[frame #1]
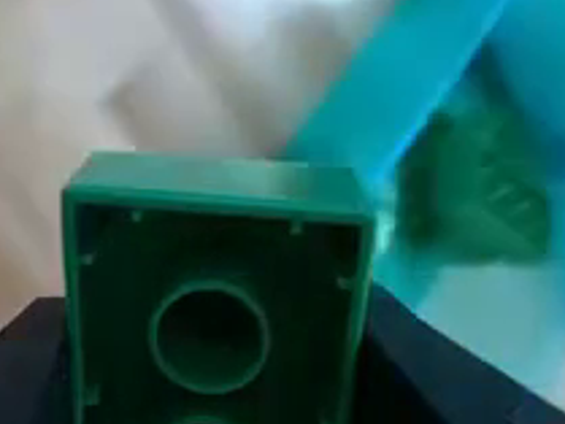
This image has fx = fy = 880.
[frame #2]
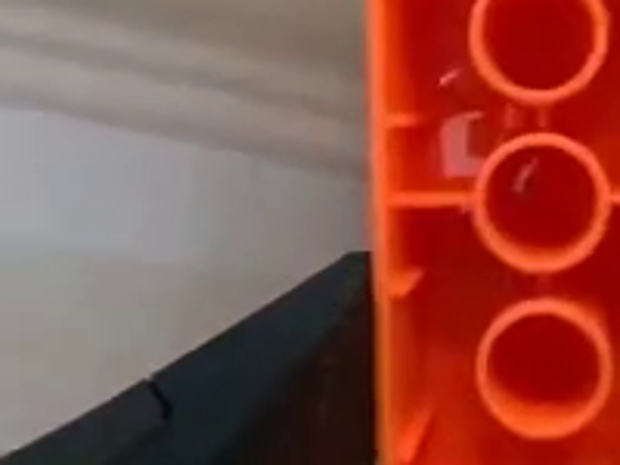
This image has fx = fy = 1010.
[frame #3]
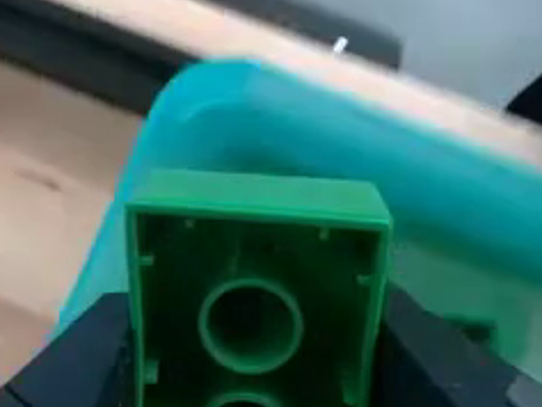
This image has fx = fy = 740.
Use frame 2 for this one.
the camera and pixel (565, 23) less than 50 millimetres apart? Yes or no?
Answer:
No
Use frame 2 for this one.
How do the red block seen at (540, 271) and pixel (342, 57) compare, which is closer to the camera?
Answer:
The closer one is the red block seen at (540, 271).
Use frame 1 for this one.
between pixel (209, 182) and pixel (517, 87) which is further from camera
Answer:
My answer is pixel (517, 87).
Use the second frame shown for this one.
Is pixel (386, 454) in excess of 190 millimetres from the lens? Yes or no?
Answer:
No
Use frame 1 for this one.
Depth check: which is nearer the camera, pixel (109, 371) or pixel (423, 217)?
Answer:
pixel (109, 371)
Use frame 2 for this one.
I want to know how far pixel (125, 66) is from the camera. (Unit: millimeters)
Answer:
Approximately 130 millimetres.
